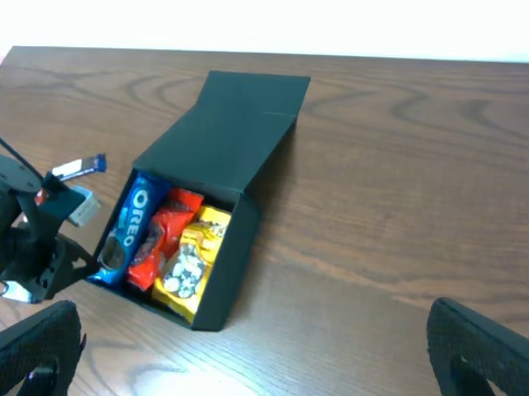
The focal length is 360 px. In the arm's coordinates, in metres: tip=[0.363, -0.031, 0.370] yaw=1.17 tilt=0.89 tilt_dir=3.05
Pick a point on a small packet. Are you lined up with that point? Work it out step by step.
Small packet: at (180, 286)
Where the gripper would land if lowered vertically: (364, 345)
Error right in the picture ≈ -0.226 m
Error up in the picture ≈ 0.072 m
Picture right, in the arm's axes = (cos(yaw), sin(yaw)) = (cos(1.17), sin(1.17)) = (0.390, 0.921)
Picture up, in the arm's axes = (-sin(yaw), cos(yaw)) = (-0.921, 0.390)
Move = error right × picture right + error up × picture up = -0.226 × (0.390, 0.921) + 0.072 × (-0.921, 0.390) = (-0.154, -0.180) m
Goal = tip + move = (0.363, -0.031) + (-0.154, -0.180) = (0.209, -0.211) m
Length of the move = √((-0.154)² + (-0.180)²) = 0.237 m
Lined up (within 0.02 m)? 0.237 ≥ 0.02, so no
